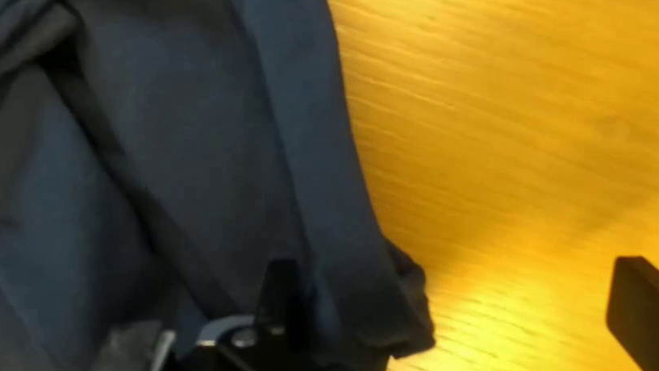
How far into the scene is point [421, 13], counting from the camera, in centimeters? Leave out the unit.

20.1

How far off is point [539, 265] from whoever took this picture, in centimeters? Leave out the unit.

20.1

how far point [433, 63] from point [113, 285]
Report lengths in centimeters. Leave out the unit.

12.5

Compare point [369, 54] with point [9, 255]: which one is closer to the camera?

point [9, 255]

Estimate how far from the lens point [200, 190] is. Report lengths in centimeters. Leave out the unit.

18.6

